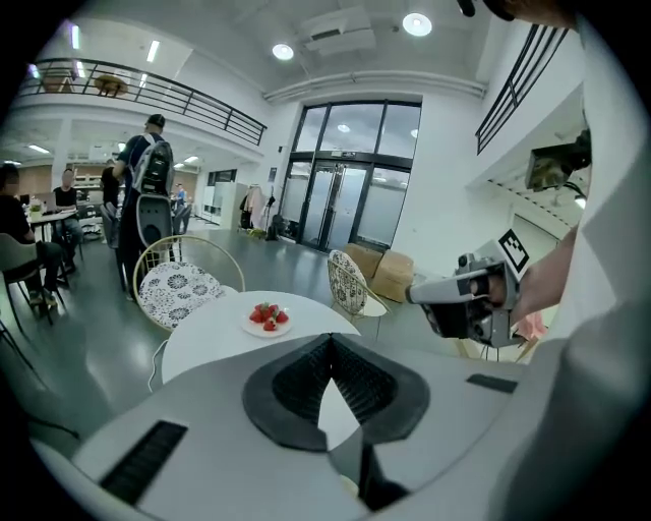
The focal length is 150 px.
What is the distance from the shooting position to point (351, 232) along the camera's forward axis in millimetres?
3697

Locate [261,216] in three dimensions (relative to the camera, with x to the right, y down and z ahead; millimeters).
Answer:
(-1788, -1146, 3858)

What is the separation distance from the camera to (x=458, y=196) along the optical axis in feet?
8.083

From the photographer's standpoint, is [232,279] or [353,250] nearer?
[232,279]

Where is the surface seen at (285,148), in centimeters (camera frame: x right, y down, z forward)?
(-119.6, -306.3, 362.9)

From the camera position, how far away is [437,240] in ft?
9.045

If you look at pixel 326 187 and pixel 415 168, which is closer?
pixel 415 168

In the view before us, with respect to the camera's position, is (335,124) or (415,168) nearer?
(415,168)

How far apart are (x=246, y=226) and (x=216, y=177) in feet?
8.622

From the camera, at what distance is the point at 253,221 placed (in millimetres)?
3856

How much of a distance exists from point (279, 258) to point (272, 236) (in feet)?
4.661

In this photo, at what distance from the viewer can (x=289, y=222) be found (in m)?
4.219

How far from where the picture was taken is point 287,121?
3.514 m

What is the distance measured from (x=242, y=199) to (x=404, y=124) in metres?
4.788

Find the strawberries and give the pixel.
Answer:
(268,314)

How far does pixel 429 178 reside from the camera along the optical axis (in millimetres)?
2646

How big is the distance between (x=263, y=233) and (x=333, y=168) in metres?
2.456

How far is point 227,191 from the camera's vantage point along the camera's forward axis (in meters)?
3.916
